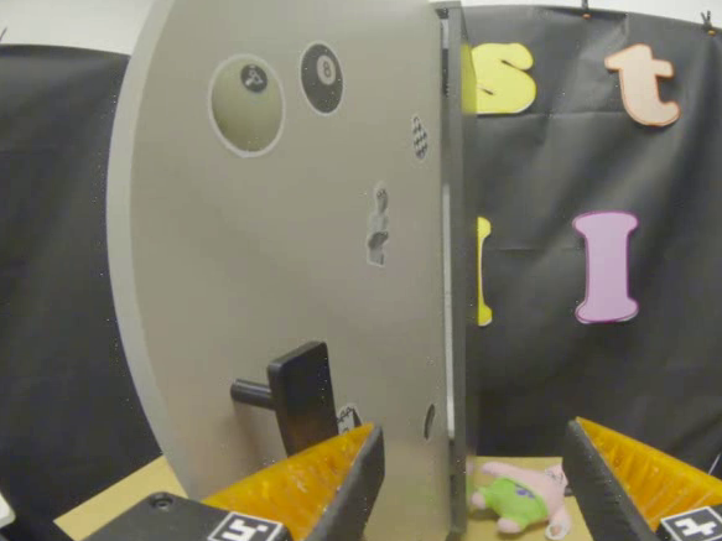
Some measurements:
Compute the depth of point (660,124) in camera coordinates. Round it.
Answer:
Looks like 0.73 m.
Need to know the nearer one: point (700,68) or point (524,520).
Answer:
Point (524,520) is closer.
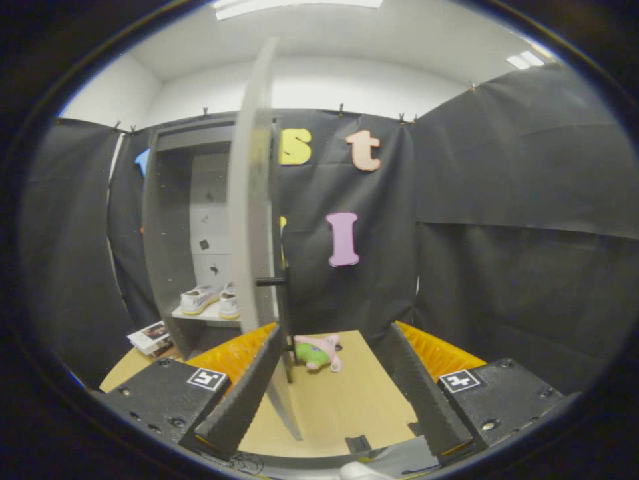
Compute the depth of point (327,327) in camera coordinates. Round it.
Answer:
Looks like 1.16 m.
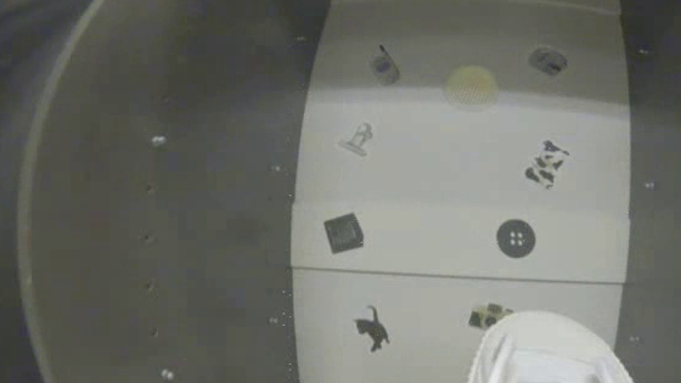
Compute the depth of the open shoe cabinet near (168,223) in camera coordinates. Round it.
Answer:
Looks like 0.27 m.
